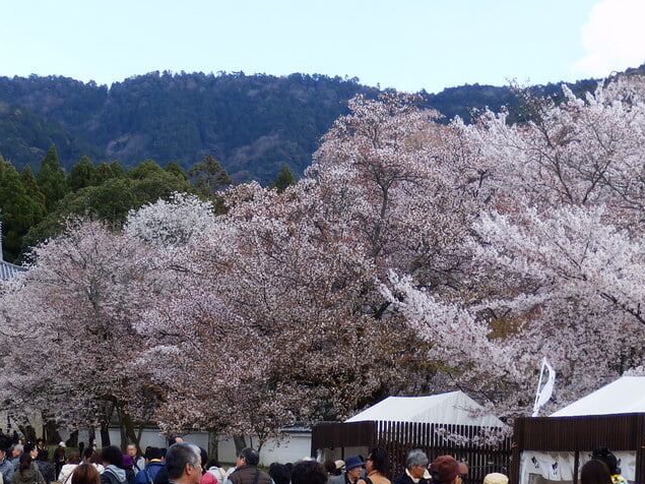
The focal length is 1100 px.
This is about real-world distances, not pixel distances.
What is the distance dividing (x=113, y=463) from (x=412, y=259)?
41.4 feet

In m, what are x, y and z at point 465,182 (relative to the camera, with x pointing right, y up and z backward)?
(3.10, 1.28, -24.01)

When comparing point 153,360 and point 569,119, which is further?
point 153,360

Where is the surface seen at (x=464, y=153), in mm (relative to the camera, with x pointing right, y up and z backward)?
(3212, 2007, -25084)

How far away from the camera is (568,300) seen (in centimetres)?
1608

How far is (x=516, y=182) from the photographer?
2261 centimetres

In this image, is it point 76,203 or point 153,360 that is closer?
point 153,360

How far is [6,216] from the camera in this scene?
65.1 meters

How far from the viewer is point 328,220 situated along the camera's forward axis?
23564 millimetres

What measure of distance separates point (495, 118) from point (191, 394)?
903 cm

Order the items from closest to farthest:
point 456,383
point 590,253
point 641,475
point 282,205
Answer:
point 641,475 < point 590,253 < point 456,383 < point 282,205

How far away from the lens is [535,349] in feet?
53.6

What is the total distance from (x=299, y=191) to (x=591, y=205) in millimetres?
7508

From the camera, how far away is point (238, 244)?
2403 centimetres

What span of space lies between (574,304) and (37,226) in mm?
49178

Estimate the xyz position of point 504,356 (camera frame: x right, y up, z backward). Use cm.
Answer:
(266, -167, -1619)

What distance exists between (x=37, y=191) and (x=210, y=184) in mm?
10780

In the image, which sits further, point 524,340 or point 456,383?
point 456,383

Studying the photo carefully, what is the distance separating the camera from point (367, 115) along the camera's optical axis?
25119 millimetres

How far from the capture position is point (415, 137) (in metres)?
26.6

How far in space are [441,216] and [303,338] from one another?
12.3 feet

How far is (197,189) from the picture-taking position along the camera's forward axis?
6154cm

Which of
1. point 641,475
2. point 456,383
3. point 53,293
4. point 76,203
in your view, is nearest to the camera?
point 641,475
